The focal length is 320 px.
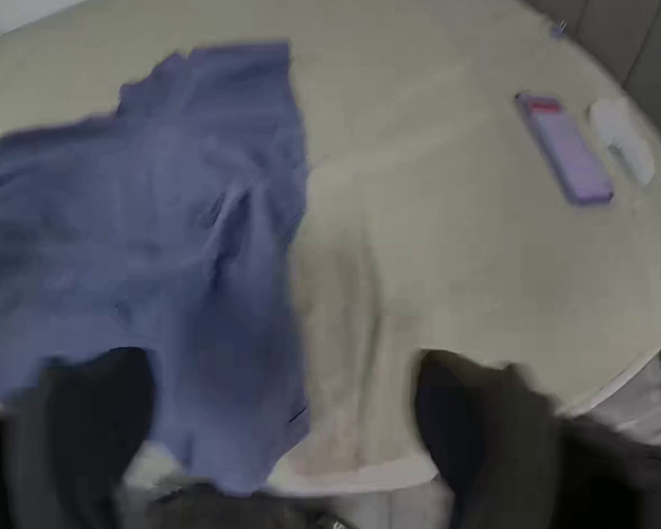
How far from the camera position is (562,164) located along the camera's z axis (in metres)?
0.286

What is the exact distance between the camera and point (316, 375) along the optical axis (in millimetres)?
193

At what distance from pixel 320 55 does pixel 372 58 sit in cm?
6.8

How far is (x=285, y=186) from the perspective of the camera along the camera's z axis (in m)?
0.248

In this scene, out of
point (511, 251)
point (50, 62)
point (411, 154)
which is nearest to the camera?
point (511, 251)

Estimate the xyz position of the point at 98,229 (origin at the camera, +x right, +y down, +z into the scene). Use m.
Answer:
(-0.200, -0.023, 0.224)

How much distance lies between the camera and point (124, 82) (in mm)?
307

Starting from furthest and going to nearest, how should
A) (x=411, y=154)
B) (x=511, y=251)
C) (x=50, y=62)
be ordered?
(x=50, y=62)
(x=411, y=154)
(x=511, y=251)

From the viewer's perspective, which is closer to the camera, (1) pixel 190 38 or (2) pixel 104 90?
(2) pixel 104 90

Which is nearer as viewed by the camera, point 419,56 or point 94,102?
point 94,102

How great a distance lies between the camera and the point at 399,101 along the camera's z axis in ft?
1.009

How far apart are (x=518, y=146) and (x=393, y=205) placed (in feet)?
0.591

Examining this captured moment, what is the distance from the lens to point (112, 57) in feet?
1.112

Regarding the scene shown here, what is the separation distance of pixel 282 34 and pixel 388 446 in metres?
0.492

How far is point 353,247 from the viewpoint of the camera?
0.763 feet

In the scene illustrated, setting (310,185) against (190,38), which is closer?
(310,185)

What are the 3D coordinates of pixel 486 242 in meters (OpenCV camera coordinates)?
(0.129, -0.014, 0.244)

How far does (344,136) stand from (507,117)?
0.210 m

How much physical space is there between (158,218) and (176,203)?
0.81 inches

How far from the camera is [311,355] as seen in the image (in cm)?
19.8

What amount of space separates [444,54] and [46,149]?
0.524 meters

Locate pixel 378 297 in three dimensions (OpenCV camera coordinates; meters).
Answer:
(0.033, 0.023, 0.218)

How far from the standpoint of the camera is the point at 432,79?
1.085ft
